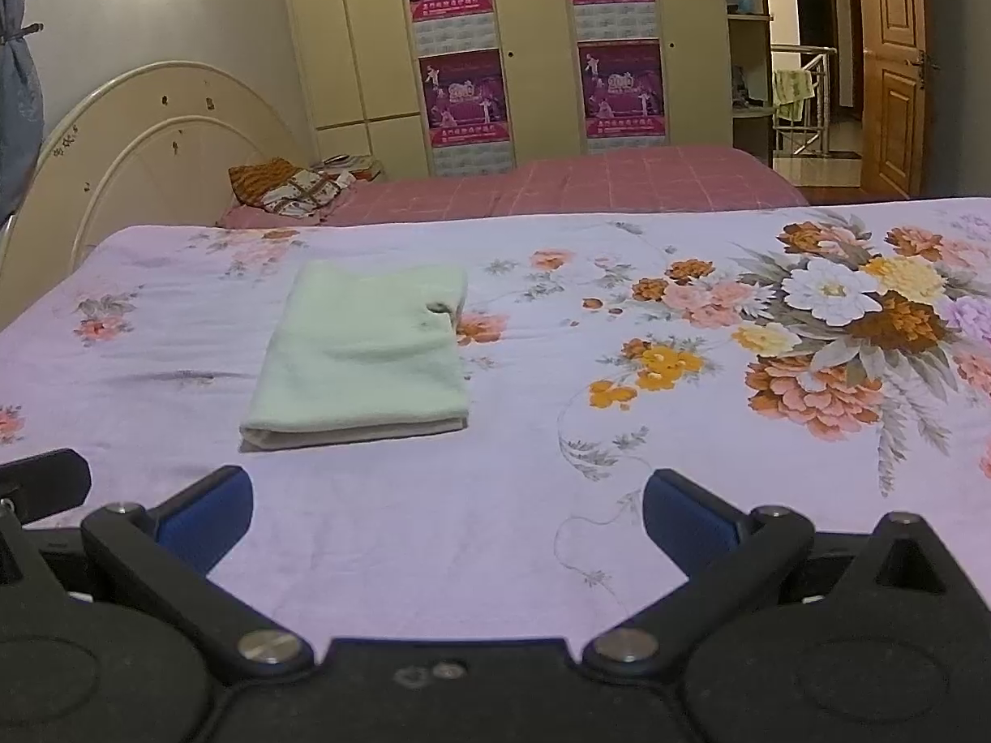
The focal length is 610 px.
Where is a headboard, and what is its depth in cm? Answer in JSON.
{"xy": [142, 170], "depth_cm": 163.0}
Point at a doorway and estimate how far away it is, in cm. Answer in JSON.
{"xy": [839, 24], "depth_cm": 424.6}
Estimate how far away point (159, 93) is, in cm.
169.0
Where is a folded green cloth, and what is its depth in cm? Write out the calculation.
Position in the image: (361, 365)
Edges: (264, 356), (458, 351)
Size in the image = sqrt((458 - 264)**2 + (356 - 351)**2) = 194 px
True size ~ 17.9 cm
Depth = focal length * true size / size in the image = 610 * 17.9 / 194 = 56.3 cm
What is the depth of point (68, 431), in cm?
52.2
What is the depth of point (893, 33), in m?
2.404
